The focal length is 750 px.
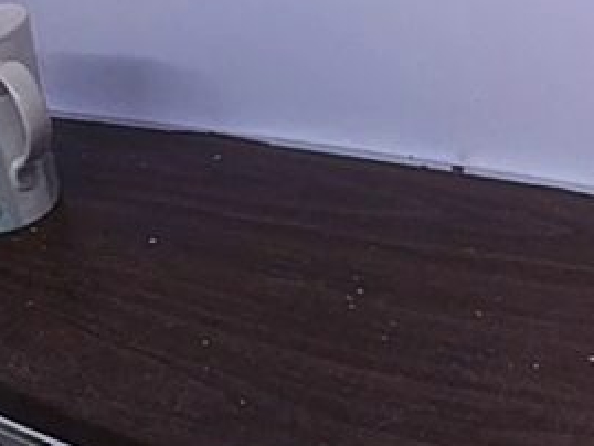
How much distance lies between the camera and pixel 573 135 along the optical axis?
50.5cm

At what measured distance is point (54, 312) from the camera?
1.414 feet

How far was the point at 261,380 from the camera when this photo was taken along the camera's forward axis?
1.223ft

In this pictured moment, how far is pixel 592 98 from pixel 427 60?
12.0cm

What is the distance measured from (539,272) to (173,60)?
1.147 ft

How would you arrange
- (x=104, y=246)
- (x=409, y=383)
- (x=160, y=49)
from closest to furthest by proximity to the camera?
(x=409, y=383) < (x=104, y=246) < (x=160, y=49)

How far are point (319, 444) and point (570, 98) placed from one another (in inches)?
11.99

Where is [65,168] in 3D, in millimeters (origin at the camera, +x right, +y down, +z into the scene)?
(-184, -43, 577)

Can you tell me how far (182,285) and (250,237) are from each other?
0.060 metres

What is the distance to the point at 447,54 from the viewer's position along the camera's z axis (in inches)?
20.20

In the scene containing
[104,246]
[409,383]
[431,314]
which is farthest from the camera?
[104,246]

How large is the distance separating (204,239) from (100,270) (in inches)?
2.73

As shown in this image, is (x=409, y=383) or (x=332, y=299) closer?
(x=409, y=383)

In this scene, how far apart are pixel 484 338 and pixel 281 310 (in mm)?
113

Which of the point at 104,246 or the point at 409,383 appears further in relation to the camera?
the point at 104,246

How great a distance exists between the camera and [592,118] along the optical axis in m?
0.492

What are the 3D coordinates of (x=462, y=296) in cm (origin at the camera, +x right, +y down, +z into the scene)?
(9.3, 4.1, 41.2)

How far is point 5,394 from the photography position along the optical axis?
37.7cm

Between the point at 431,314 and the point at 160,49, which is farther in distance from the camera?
the point at 160,49

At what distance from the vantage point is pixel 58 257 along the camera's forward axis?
478 mm

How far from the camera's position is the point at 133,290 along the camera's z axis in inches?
17.42

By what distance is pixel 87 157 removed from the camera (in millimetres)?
587

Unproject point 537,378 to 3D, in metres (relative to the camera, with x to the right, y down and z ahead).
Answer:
(0.119, 0.078, 0.355)
